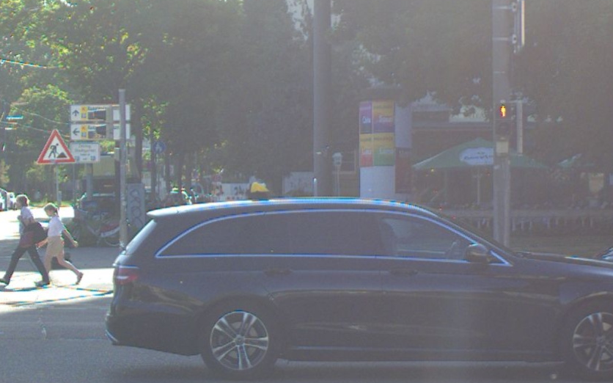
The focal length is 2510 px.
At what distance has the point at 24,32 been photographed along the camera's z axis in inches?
3110

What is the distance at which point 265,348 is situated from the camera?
20.3 m

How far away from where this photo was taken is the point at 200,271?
20.3 meters

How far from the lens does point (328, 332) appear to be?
20.3m

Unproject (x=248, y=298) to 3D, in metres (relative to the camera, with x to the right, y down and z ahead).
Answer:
(-0.47, 0.87, 20.44)

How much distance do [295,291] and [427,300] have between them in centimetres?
107

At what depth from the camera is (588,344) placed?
804 inches

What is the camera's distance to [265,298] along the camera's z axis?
67.1ft

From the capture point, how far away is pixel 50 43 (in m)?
79.4

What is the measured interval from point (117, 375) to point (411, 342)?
2413mm

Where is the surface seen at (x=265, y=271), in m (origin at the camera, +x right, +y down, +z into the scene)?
(-0.33, 0.64, 20.37)

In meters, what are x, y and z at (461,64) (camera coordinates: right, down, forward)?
(2.82, -2.29, 45.73)

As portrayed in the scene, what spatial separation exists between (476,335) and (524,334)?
1.29 ft

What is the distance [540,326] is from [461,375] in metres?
0.98

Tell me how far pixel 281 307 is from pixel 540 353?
2132 millimetres

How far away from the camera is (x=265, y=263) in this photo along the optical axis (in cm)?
2041

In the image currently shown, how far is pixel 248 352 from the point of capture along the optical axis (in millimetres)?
20349
